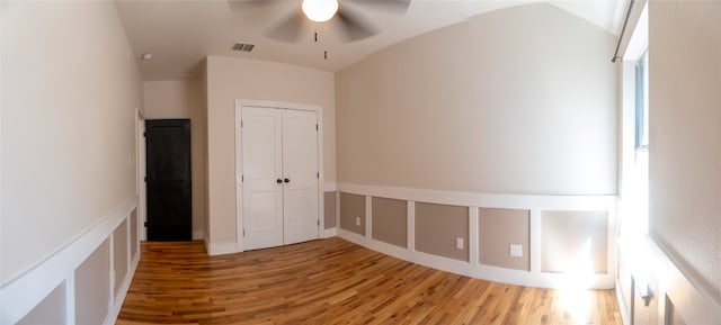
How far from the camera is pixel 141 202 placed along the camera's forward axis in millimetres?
4930

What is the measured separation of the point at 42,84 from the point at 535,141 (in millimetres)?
3297

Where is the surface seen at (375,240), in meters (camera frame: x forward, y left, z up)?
(4.24, -0.20, -1.00)

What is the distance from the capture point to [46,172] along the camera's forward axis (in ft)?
4.35

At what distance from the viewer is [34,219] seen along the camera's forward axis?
122cm

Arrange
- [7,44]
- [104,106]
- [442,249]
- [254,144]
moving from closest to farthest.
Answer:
[7,44] → [104,106] → [442,249] → [254,144]

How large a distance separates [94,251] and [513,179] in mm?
3241

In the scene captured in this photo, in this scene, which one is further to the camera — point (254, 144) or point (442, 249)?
point (254, 144)

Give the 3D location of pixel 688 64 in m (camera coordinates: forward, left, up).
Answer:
(1.06, -1.07, 0.32)

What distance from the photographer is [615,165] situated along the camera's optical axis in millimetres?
2736

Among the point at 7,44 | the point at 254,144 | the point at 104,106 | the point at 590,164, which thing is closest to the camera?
the point at 7,44

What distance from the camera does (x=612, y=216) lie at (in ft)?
9.06

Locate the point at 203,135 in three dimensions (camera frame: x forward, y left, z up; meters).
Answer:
(4.92, 2.36, 0.41)

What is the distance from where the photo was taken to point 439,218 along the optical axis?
11.5 feet

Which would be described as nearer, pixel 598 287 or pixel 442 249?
pixel 598 287

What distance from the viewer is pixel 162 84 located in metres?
5.07

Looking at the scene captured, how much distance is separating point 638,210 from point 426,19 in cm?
238

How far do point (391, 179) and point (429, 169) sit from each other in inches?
23.3

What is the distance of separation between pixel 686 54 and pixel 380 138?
3.22 m

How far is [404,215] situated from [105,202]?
2.81 meters

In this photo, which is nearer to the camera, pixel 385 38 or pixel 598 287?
pixel 598 287

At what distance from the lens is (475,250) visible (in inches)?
127

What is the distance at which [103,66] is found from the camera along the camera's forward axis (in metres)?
2.30
